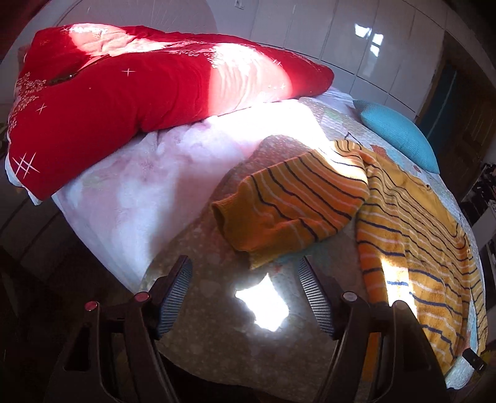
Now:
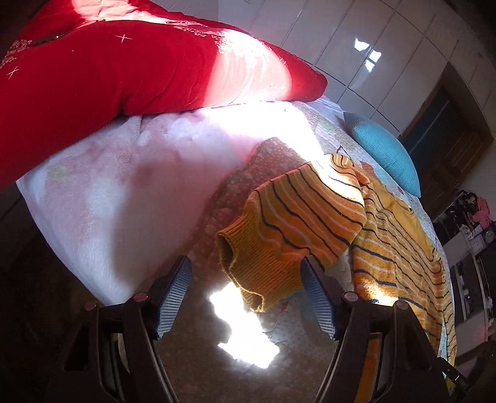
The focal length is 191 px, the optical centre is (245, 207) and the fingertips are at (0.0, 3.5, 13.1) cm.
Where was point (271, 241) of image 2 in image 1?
[265, 214]
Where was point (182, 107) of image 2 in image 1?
[190, 119]
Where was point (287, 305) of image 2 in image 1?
[280, 267]
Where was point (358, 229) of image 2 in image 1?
[360, 203]
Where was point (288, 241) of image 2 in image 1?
[283, 215]
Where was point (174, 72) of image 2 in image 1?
[176, 92]
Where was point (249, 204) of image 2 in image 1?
[241, 185]
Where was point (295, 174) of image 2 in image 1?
[294, 161]
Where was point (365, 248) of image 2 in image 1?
[369, 221]
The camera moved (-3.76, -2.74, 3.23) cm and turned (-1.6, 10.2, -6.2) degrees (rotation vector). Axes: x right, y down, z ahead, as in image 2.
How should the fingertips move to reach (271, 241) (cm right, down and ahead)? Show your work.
Match in image 1: (265, 214)
Lens distortion: small
Corrected for the turn = (265, 214) rotated by (1.6, -10.2, 6.2) degrees = (230, 209)
Disparity in x = 230 - 271 = -41 px
Pixels from centre = 230 - 245 = -15 px
Depth = (focal length * move right - pixels from centre * move ahead) / disparity = (191 * (-3.76) - (-15) * 3.23) / (-41) = (-718.16 - (-48.45)) / (-41) = -669.71 / (-41) = 16.3 cm
Right of the camera = (x - centre x) * depth / focal length = (271 - 245) * 16.3 / 191 = 2.2 cm
Down from the camera = (y - centre y) * depth / focal length = (241 - 207) * 16.3 / 191 = 2.9 cm
Offset = (right, down, depth) - fingertips = (2.2, 2.9, 16.3) - (0.0, 3.5, 13.1) = (2.2, -0.6, 3.2) cm
Is that point where the fingertips would close? no
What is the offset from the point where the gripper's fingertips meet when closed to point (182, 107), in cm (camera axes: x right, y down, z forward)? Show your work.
Match in image 1: (190, 119)
Lens distortion: too large to triangulate
Estimated depth: about 25.7 cm
Right of the camera: about -9.8 cm
Down from the camera: about -15.6 cm
Offset = (right, down, depth) - fingertips = (-9.8, -15.6, 25.7) - (0.0, 3.5, 13.1) = (-9.8, -19.1, 12.6) cm
Is that point where the fingertips would close? no
